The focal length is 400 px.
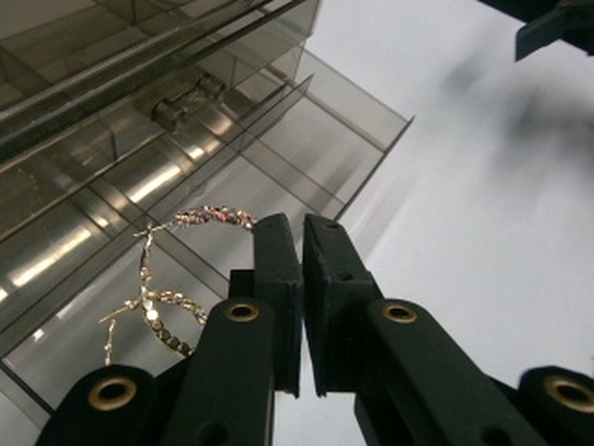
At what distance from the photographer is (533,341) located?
0.252 meters

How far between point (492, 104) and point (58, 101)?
381mm

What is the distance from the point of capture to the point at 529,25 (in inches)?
12.90

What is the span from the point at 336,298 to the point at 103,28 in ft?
0.641

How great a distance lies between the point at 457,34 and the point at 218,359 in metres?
0.490

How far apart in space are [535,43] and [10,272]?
39.8 cm

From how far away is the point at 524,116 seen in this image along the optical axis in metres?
0.394

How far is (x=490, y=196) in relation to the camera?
31.8 cm

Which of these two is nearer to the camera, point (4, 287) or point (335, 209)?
point (4, 287)

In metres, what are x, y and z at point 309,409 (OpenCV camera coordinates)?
(0.005, 0.090, 0.194)

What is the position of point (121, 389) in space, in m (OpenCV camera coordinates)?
(-0.025, 0.024, 0.056)

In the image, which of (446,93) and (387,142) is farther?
(446,93)

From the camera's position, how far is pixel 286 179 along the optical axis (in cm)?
27.3

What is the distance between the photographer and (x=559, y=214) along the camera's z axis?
0.326m

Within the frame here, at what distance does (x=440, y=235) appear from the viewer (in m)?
0.281

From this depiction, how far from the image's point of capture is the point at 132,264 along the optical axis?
0.209 metres

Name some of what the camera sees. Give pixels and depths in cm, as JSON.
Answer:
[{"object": "open drawer", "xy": [312, 131], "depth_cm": 30.8}]
